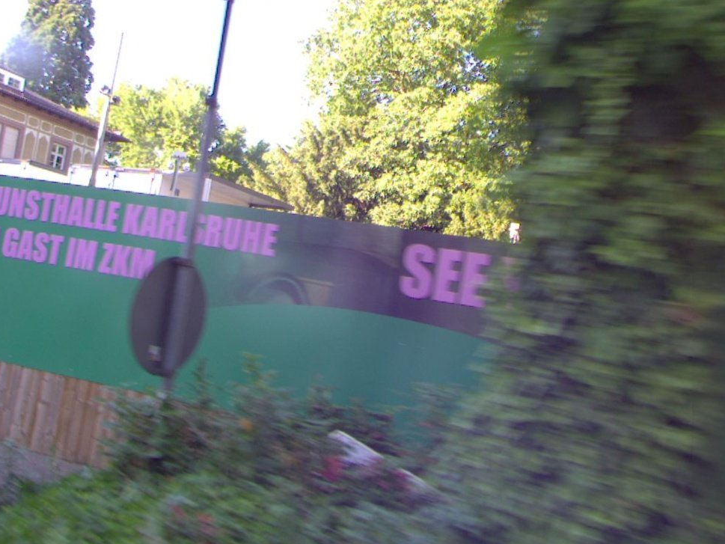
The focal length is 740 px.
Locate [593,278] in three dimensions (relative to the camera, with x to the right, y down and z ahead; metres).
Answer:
(0.64, 0.02, 2.05)

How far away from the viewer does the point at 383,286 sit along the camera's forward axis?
5.16m

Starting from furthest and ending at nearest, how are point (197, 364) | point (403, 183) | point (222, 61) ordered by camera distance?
point (403, 183) → point (197, 364) → point (222, 61)

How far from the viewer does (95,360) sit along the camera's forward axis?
5629 mm

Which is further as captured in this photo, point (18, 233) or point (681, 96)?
point (18, 233)

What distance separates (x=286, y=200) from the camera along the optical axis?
36.5 m

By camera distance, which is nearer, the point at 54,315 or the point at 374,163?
the point at 54,315

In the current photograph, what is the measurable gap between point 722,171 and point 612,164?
0.27 meters

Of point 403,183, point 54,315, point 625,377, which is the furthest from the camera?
point 403,183

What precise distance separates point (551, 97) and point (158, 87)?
2646 inches

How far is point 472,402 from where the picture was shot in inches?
191

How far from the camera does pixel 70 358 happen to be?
5.71 m

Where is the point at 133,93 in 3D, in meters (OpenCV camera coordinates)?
(-20.16, -15.10, 64.49)

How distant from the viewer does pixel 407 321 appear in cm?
512

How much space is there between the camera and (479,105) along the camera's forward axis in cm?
230

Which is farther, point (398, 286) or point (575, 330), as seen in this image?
point (398, 286)

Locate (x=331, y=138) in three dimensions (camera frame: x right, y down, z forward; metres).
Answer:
(-1.60, -6.58, 37.93)

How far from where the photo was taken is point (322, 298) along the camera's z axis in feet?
17.2

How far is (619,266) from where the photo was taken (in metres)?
1.98

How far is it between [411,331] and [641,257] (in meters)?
3.21

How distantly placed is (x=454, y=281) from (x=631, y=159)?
9.75ft

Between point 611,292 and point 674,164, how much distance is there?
39 cm

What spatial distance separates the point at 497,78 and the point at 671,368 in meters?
0.89
